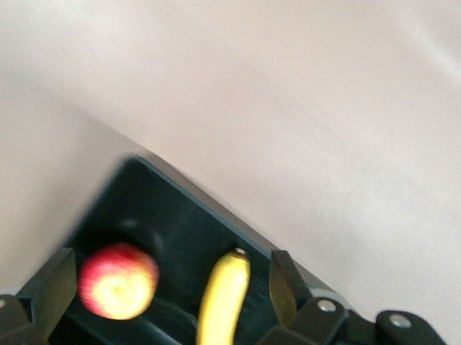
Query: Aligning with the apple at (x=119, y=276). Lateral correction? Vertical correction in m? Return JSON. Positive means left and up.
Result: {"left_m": 0.063, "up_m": -0.082}
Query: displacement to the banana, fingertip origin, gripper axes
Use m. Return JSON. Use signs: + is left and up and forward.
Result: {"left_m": -0.040, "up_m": -0.119, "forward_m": 0.171}
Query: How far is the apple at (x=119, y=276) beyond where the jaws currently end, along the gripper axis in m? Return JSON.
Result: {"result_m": 0.153}
